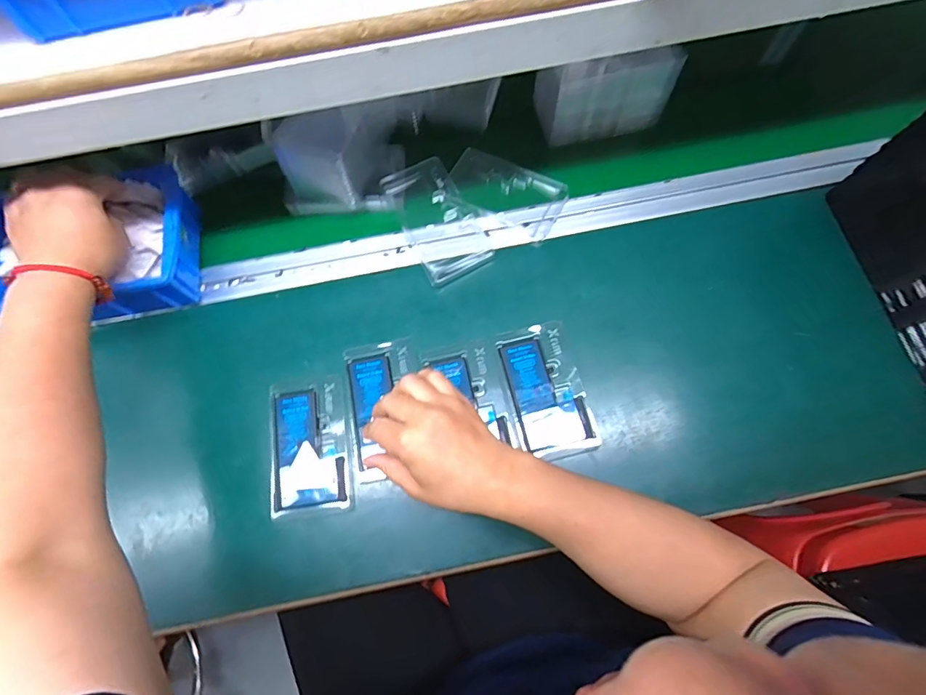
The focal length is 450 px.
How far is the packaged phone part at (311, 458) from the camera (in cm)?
42.4
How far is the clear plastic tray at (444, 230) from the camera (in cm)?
48.1
